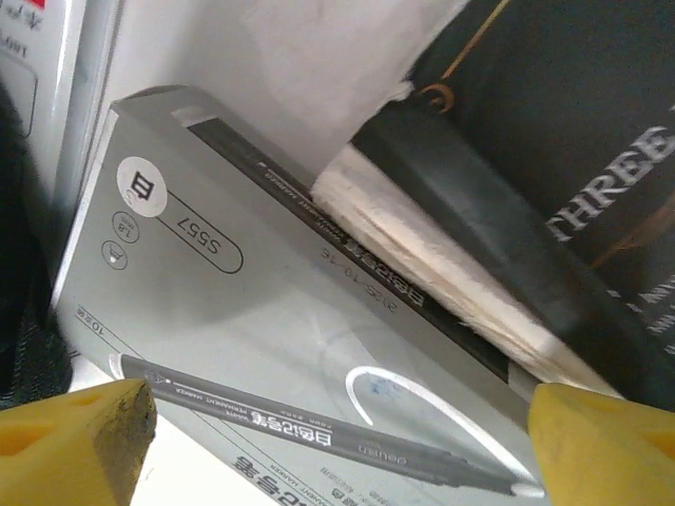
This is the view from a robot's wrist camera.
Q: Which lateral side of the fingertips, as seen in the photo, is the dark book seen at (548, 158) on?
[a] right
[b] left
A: a
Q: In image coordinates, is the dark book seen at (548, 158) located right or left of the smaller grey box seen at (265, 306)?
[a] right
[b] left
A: a
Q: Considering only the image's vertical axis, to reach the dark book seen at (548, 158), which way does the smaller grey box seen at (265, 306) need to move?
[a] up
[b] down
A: a
